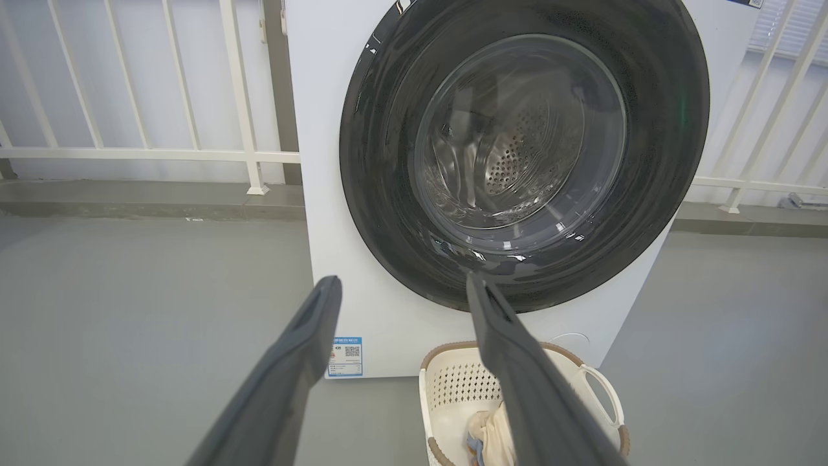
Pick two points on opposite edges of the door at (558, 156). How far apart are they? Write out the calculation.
True size ≈ 45.7 cm
Edge pixels: (339, 156), (700, 156)
Size in the image = 700 − 339 = 361 px
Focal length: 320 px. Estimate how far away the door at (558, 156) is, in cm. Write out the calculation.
Distance = focal length × true size / size in the image = 320 × 45.7 / 361 = 40.5 cm
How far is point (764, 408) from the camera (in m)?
0.592
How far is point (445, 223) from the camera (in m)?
0.474
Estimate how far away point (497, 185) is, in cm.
49.6
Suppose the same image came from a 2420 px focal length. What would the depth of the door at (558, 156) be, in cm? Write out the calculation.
Distance = focal length × true size / size in the image = 2420 × 45.7 / 361 = 306.4 cm
